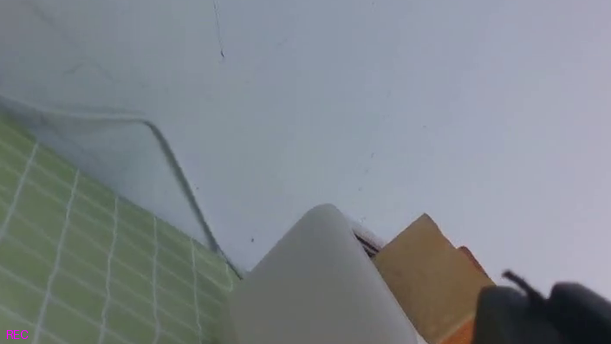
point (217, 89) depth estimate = 76.0 cm.
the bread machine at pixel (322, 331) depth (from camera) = 55.8 cm.
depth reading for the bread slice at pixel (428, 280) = 55.6 cm.
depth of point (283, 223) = 82.2 cm.
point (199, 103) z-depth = 76.2 cm.
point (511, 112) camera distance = 80.9 cm.
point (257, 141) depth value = 78.6 cm.
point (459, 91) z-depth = 79.3 cm.
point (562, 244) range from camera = 87.6 cm.
